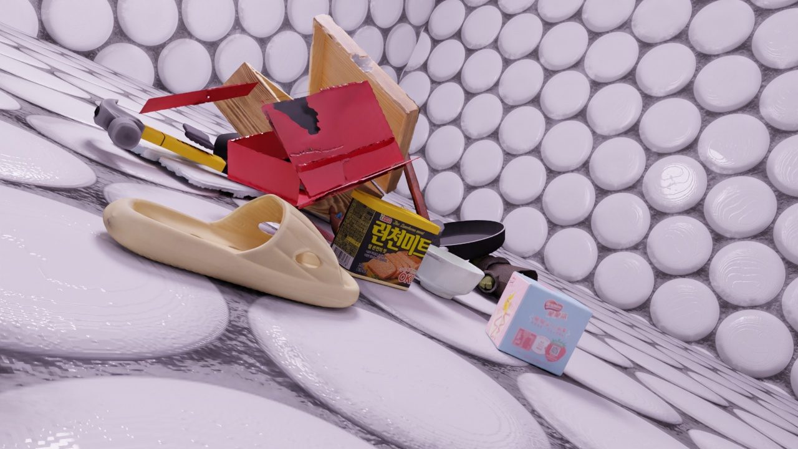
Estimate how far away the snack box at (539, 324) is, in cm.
75.2
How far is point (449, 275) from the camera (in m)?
0.872
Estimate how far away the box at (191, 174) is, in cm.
92.5
